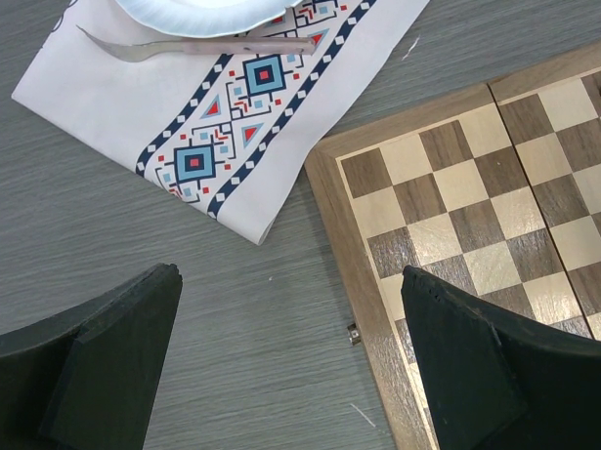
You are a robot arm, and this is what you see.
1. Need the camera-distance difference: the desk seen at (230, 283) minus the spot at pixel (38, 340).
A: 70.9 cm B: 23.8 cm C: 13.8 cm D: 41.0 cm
B
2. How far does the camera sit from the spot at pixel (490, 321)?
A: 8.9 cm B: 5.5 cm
A
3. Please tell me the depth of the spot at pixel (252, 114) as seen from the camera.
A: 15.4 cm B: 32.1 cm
B
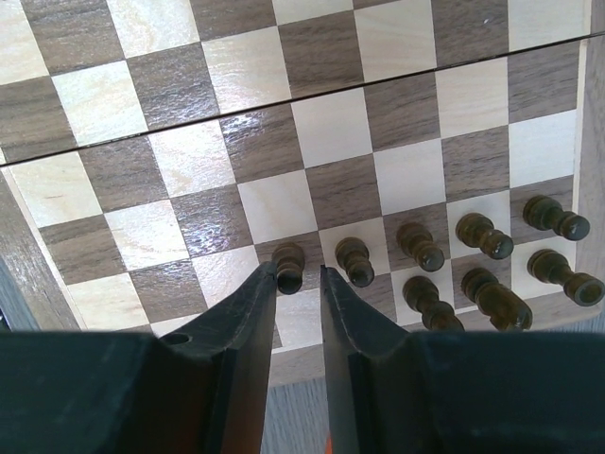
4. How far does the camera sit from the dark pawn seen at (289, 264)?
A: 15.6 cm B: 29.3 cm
A
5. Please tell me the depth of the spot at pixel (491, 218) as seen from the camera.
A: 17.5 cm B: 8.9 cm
A
